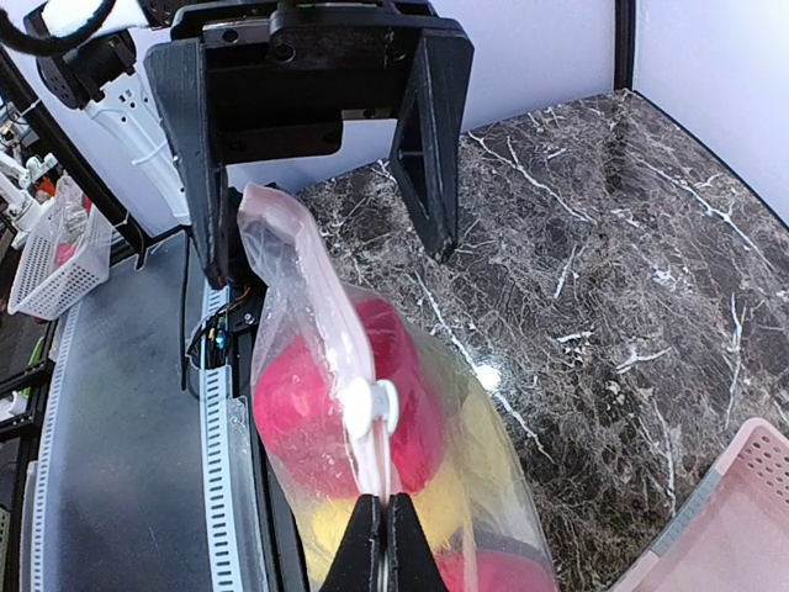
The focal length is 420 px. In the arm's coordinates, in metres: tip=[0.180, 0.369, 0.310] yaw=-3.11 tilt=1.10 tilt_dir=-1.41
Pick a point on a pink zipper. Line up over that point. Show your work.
Pink zipper: pixel (326, 321)
Where the gripper would land: (467, 551)
Offset right in the image ≈ -0.016 m
Offset up in the image ≈ 0.054 m
Image right, in the arm's axes = (cos(yaw), sin(yaw)) = (cos(-3.11), sin(-3.11)) = (-1.000, -0.032)
Image up, in the arm's axes = (-sin(yaw), cos(yaw)) = (0.032, -1.000)
Move = offset right × image right + offset up × image up = -0.016 × (-1.000, -0.032) + 0.054 × (0.032, -1.000) = (0.018, -0.053) m
New position = tip + move = (0.180, 0.369) + (0.018, -0.053) = (0.198, 0.316) m
Distance to move = √(0.018² + (-0.053)²) = 0.056 m
Lined up already (within 0.02 m)? 0.056 ≥ 0.02, so no
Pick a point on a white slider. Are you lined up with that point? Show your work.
White slider: pixel (370, 407)
Where the gripper would land: (467, 551)
Offset right in the image ≈ -0.002 m
Offset up in the image ≈ 0.024 m
Image right, in the arm's axes = (cos(yaw), sin(yaw)) = (cos(-3.11), sin(-3.11)) = (-1.000, -0.032)
Image up, in the arm's axes = (-sin(yaw), cos(yaw)) = (0.032, -1.000)
Move = offset right × image right + offset up × image up = -0.002 × (-1.000, -0.032) + 0.024 × (0.032, -1.000) = (0.003, -0.024) m
New position = tip + move = (0.180, 0.369) + (0.003, -0.024) = (0.183, 0.345) m
Distance to move = √(0.003² + (-0.024)²) = 0.024 m
Lined up (within 0.02 m)? 0.024 ≥ 0.02, so no
